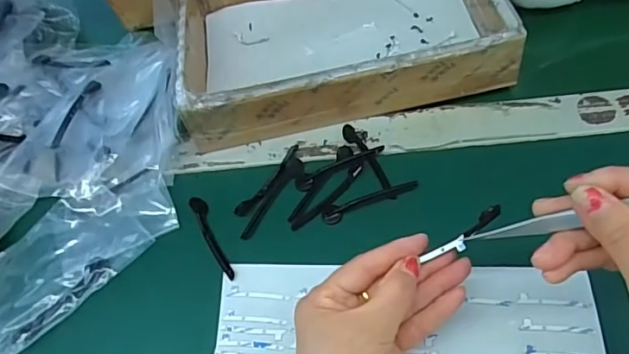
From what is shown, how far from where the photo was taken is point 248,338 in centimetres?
33.5

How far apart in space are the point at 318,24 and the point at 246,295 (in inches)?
10.14

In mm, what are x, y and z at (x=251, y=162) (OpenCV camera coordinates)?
(-50, -12, 406)

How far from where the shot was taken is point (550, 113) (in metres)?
0.383

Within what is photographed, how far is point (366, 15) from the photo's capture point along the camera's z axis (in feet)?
1.501

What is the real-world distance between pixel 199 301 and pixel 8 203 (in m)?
0.188

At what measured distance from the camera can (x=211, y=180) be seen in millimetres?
396

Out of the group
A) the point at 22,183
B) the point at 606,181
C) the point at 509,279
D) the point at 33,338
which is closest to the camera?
the point at 606,181

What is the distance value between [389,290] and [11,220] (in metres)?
0.313

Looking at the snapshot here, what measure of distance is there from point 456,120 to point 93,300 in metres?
0.302

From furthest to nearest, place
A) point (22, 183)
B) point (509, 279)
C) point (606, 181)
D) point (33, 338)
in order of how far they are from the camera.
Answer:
point (22, 183)
point (33, 338)
point (509, 279)
point (606, 181)

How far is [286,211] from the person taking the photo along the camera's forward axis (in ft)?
1.231

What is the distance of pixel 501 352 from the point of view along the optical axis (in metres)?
0.304

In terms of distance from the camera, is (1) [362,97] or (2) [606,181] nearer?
(2) [606,181]

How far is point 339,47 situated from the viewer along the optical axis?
1.414 feet

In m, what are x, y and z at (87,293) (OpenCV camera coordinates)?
(-0.159, 0.081, 0.365)

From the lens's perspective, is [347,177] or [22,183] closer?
[347,177]

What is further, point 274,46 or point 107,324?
point 274,46

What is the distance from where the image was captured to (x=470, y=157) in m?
0.377

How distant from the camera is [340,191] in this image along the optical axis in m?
0.378

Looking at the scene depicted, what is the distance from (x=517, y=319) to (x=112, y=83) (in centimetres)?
38.2

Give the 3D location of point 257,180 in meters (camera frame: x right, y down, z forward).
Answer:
(-0.045, 0.002, 0.394)

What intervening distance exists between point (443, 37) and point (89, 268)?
1.113 feet
